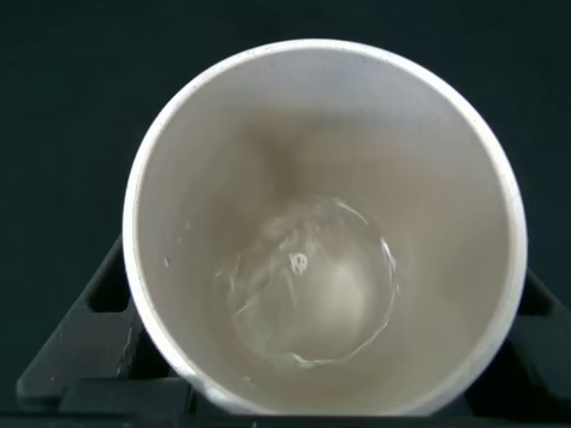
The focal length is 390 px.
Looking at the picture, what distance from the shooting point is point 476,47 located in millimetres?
232

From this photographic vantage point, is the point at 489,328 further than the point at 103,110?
No

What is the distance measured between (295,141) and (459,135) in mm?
43

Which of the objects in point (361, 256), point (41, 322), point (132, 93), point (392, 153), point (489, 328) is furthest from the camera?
point (132, 93)

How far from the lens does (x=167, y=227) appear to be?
0.286ft

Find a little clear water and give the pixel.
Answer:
(309, 280)

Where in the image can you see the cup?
(190, 141)

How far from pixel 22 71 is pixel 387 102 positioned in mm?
234

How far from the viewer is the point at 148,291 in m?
0.067

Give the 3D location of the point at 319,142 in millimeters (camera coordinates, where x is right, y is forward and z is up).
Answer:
(9, 109, 20)

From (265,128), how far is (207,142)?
17mm

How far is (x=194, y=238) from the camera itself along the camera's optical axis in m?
0.102

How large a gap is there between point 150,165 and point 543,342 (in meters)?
0.082

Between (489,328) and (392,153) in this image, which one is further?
(392,153)

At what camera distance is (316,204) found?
13.0cm

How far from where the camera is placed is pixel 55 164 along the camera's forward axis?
211 mm

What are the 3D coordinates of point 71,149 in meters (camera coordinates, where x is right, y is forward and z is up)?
(-0.122, 0.214, 0.037)

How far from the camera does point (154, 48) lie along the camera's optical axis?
0.756 ft

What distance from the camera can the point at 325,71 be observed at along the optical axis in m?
0.090
